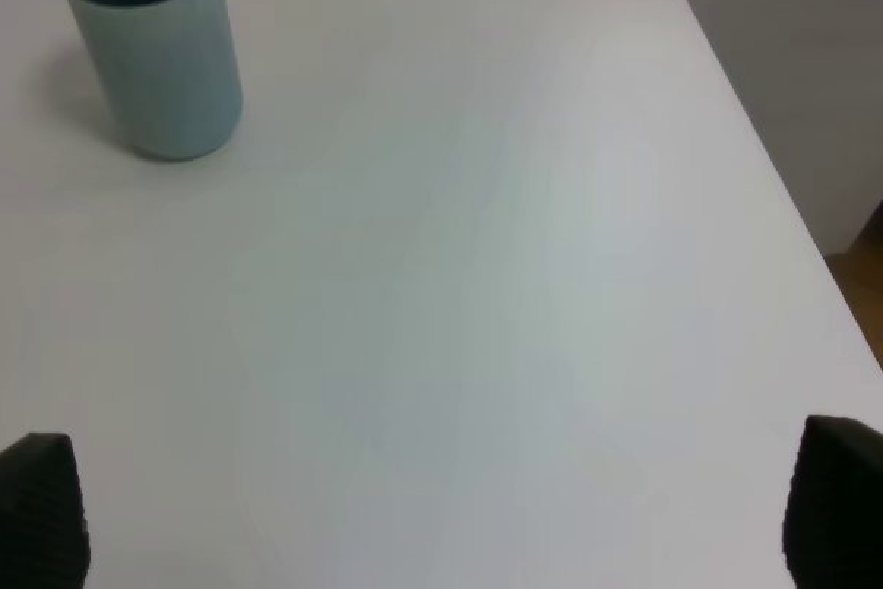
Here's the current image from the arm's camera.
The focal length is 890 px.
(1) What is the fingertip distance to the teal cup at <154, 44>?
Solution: Roughly 0.336 meters.
